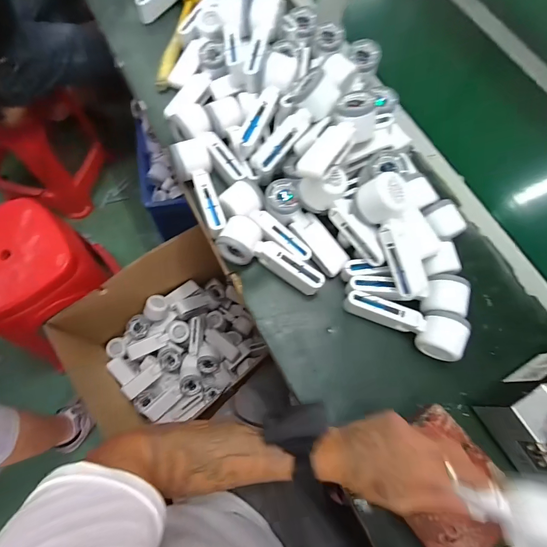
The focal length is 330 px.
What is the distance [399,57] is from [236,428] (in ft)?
3.81

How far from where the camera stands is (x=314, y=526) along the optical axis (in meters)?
0.52

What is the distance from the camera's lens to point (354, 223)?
0.48 m

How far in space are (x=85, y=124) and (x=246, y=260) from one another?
3.740 ft

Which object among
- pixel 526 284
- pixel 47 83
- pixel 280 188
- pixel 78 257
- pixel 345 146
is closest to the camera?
pixel 345 146

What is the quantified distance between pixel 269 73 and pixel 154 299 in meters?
0.59

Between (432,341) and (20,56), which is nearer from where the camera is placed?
(432,341)

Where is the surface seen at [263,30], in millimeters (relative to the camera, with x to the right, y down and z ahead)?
(-19, -401, 568)

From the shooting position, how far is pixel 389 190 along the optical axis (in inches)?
17.27

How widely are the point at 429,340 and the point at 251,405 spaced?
0.32 m

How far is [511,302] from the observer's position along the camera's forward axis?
54.0 cm

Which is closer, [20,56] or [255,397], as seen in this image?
[255,397]

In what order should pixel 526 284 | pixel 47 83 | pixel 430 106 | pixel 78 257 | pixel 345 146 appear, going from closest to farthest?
pixel 345 146 < pixel 526 284 < pixel 78 257 < pixel 47 83 < pixel 430 106

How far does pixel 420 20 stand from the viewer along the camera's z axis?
3.142ft

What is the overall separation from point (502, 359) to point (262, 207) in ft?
1.38

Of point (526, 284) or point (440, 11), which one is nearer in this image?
point (526, 284)

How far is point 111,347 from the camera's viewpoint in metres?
0.89

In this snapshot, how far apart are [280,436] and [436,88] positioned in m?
1.08

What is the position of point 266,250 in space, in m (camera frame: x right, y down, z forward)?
(-0.012, -0.033, 0.489)

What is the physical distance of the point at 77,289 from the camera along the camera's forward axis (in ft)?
2.66

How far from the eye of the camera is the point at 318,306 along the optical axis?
51.0 cm

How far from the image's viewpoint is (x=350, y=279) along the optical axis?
493 mm

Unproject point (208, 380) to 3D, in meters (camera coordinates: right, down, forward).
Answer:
(-0.180, 0.296, 0.890)
